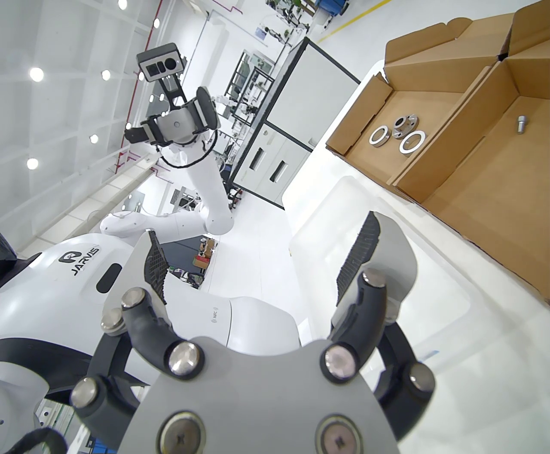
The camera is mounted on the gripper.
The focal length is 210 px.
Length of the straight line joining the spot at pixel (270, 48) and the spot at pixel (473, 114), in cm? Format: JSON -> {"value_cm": 655}
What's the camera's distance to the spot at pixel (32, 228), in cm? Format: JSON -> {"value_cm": 438}
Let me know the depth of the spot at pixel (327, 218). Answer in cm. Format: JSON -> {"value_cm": 44}
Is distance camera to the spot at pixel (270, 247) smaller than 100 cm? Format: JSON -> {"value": false}
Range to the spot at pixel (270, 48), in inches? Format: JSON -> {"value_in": 204}
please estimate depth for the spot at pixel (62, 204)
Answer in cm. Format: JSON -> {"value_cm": 490}
